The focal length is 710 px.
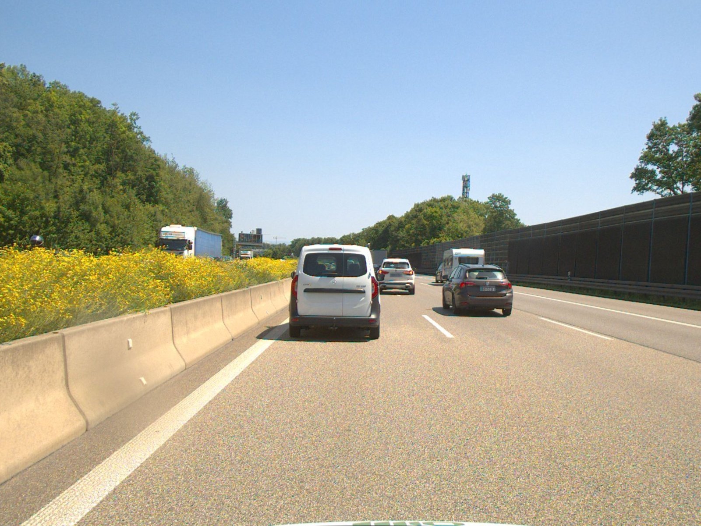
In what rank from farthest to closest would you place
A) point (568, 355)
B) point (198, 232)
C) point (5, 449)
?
point (198, 232) → point (568, 355) → point (5, 449)

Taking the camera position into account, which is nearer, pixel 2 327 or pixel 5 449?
pixel 5 449

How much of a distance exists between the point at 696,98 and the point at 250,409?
71.9 metres

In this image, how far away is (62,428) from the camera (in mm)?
5684

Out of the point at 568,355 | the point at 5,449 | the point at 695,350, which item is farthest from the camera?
the point at 695,350

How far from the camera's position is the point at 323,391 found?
8.30 meters

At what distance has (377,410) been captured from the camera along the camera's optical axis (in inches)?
285

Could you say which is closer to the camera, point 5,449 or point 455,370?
point 5,449

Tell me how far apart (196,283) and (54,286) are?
216 inches

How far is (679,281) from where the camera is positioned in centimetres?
3320

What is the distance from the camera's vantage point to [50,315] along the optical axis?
6050mm

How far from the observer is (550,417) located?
702cm

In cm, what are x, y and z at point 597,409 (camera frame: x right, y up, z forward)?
(261, -147, 740)

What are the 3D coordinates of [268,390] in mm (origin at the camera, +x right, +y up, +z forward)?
(-952, -1415, 8307)

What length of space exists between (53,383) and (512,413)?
14.2ft

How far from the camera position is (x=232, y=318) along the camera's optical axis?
14041mm

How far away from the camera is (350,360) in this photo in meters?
10.8

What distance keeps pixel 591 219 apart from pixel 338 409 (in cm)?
4222

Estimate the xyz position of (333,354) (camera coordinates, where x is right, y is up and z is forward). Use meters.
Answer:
(-0.28, -1.42, 11.45)

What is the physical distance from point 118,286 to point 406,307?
15737 millimetres

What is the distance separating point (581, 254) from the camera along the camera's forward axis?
156 ft

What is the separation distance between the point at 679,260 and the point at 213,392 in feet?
100

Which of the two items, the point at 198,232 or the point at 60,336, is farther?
the point at 198,232
